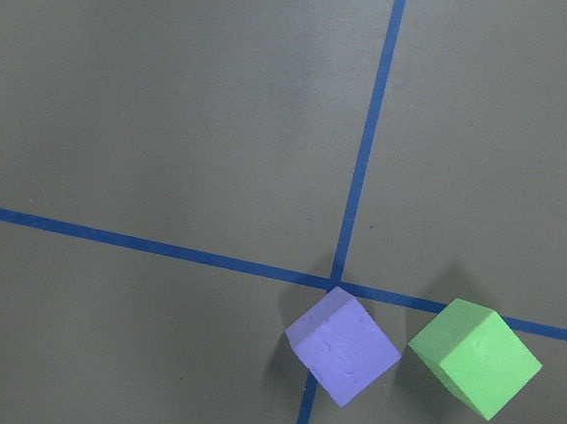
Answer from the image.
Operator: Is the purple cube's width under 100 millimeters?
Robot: Yes.
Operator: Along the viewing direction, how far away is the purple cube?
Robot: 336 millimeters.
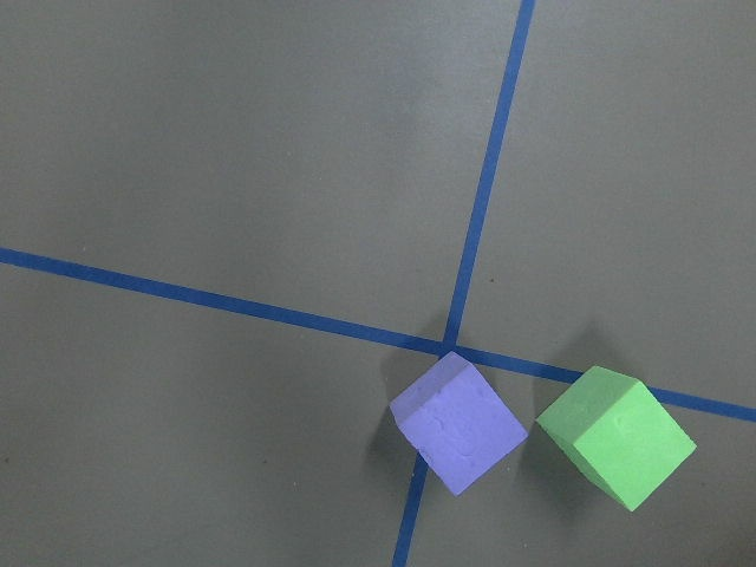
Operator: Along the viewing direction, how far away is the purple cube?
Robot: 336 millimeters.
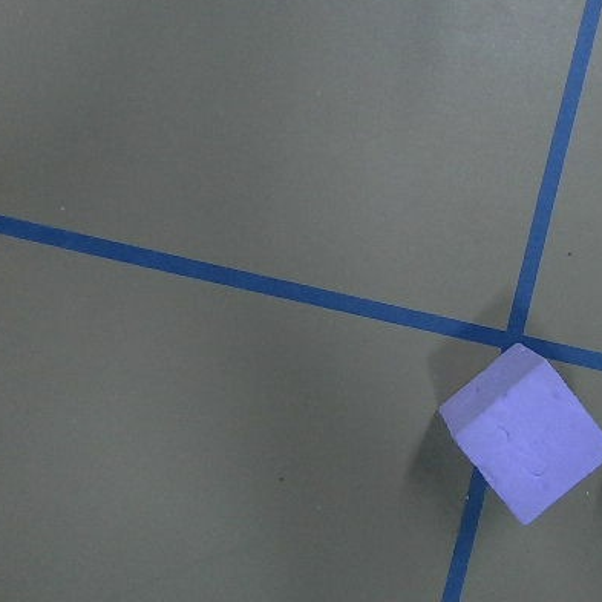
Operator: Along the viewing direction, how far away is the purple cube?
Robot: 348 millimeters.
